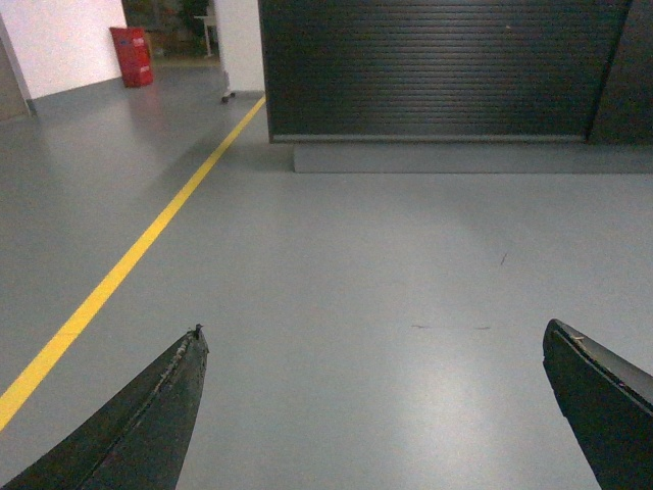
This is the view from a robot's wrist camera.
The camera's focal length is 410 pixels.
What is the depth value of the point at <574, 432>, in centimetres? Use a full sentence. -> The z-distance from the camera to the point at <574, 432> is 8.9 cm.
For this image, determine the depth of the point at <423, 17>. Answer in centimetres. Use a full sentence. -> Along the camera's viewing axis, the point at <423, 17> is 155.9 cm out.
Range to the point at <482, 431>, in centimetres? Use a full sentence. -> The distance from the camera to the point at <482, 431> is 71.8 cm.
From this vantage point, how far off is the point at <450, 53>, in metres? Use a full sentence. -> From where the picture was taken, the point at <450, 53> is about 1.591 m away.
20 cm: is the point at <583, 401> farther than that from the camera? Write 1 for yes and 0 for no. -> 0
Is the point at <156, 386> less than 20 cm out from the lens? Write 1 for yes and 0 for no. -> 1
